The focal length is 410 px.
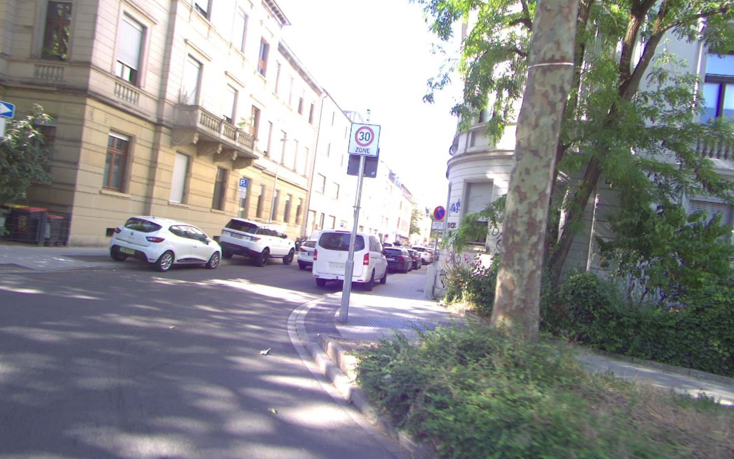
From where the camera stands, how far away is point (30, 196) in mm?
13375

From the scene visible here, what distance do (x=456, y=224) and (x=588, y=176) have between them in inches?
161

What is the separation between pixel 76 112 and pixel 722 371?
57.0ft

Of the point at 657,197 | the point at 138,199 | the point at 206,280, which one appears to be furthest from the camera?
the point at 138,199

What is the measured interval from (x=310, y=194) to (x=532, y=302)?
1212 inches

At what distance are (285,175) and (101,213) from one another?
16.0 meters

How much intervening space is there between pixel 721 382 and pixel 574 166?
13.6ft

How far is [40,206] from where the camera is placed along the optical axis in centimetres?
1332

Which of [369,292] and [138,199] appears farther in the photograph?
[138,199]

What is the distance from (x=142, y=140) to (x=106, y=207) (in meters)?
2.86

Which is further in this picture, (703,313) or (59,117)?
(59,117)

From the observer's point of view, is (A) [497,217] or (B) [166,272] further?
(B) [166,272]

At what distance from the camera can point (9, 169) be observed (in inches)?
429

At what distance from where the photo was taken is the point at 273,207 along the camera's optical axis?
1137 inches

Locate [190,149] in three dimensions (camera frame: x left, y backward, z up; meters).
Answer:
(7.59, -17.87, 3.31)

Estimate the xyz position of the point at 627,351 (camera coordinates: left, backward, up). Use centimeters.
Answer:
(-454, -721, -204)

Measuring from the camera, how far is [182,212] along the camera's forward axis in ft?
58.6

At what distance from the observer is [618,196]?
1073 centimetres

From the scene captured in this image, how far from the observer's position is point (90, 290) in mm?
7769

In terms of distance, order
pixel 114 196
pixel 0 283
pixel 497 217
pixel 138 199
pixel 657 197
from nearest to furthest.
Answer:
pixel 0 283, pixel 657 197, pixel 497 217, pixel 114 196, pixel 138 199

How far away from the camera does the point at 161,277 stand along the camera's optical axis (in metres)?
11.1

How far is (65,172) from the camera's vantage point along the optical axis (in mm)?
13261

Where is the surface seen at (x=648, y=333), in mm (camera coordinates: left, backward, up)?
(-4792, -7044, -1713)
